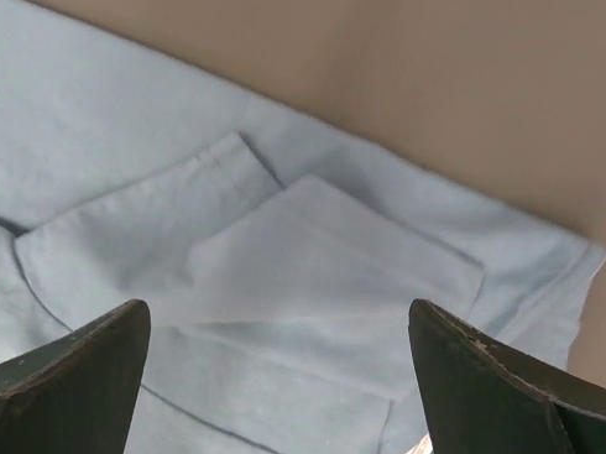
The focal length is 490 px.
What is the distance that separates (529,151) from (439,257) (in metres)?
0.071

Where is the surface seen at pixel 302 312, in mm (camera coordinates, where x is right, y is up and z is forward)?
(0, -45, 253)

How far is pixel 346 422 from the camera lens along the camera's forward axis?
26.1 cm

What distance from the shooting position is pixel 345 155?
0.800 feet

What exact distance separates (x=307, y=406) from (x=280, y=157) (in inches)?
5.26

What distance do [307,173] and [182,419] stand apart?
0.150m

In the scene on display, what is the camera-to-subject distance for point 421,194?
24.7 centimetres

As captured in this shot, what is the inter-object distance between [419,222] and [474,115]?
0.197 ft

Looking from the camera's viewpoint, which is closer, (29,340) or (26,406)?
(26,406)

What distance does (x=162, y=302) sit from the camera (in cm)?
25.1

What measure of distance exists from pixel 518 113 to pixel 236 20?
0.488 ft

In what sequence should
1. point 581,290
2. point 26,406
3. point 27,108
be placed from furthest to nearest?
point 581,290
point 27,108
point 26,406

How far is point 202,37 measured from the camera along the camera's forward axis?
24.0cm

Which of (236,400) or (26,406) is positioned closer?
(26,406)

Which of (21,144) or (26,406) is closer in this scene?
(26,406)

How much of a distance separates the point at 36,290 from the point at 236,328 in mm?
107

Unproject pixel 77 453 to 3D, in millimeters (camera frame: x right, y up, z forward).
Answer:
(-45, -45, 94)

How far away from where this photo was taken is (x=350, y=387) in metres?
0.259

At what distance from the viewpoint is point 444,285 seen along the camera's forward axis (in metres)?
0.253

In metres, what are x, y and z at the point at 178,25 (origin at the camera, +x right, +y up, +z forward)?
(-0.061, 0.099, 0.239)

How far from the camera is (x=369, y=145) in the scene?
0.802 ft

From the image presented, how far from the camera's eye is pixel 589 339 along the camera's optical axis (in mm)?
267

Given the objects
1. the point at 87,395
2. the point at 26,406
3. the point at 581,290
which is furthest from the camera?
the point at 581,290
